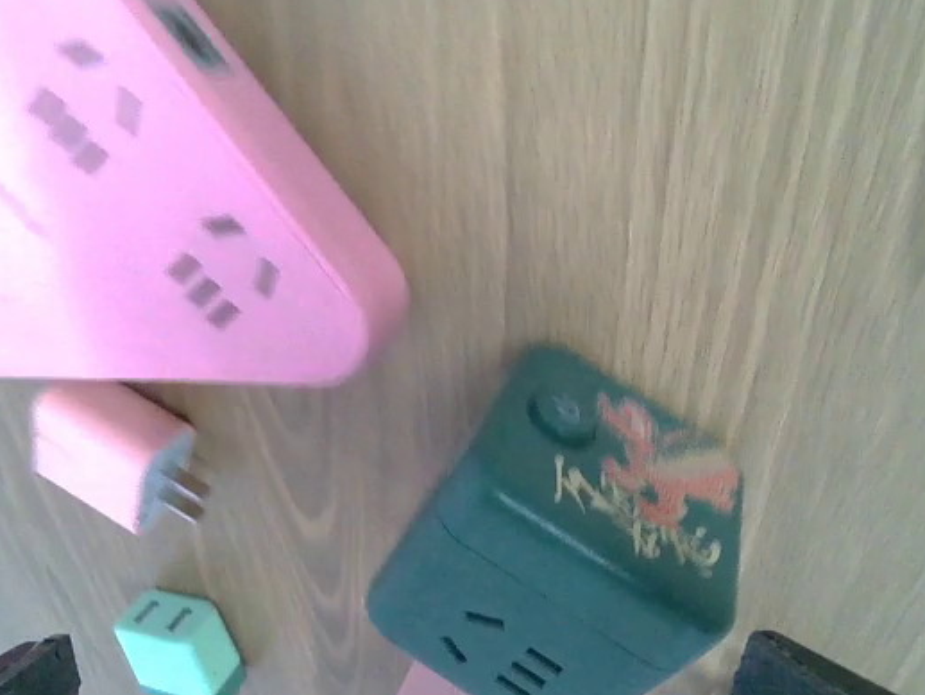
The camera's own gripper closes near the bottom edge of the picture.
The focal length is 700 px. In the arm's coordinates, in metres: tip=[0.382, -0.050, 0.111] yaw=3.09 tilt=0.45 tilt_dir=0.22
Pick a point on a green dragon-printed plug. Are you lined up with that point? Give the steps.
Green dragon-printed plug: at (562, 574)
Spot straight below the gripper: (493, 510)
Error right in the image ≈ 0.014 m
Error up in the image ≈ -0.010 m
Image right, in the arm's axes = (cos(yaw), sin(yaw)) = (cos(3.09), sin(3.09)) = (-0.999, 0.052)
Image up, in the arm's axes = (-sin(yaw), cos(yaw)) = (-0.052, -0.999)
Move = error right * image right + error up * image up = 0.014 * (-0.999, 0.052) + (-0.010) * (-0.052, -0.999) = (-0.013, 0.011) m
Goal = tip + move = (0.382, -0.050) + (-0.013, 0.011) = (0.369, -0.039) m
Length of the move = sqrt((-0.013)^2 + 0.011^2) = 0.017 m
Lined up (within 0.02 m)? 0.017 < 0.02, so yes
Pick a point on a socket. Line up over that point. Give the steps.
Socket: at (93, 205)
Spot straight below the gripper: (493, 510)
Error right in the image ≈ -0.098 m
Error up in the image ≈ 0.041 m
Image right, in the arm's axes = (cos(yaw), sin(yaw)) = (cos(3.09), sin(3.09)) = (-0.999, 0.052)
Image up, in the arm's axes = (-sin(yaw), cos(yaw)) = (-0.052, -0.999)
Move = error right * image right + error up * image up = -0.098 * (-0.999, 0.052) + 0.041 * (-0.052, -0.999) = (0.096, -0.046) m
Goal = tip + move = (0.382, -0.050) + (0.096, -0.046) = (0.478, -0.096) m
Length of the move = sqrt(0.096^2 + (-0.046)^2) = 0.106 m
Already lined up (within 0.02 m)? 0.106 >= 0.02, so no
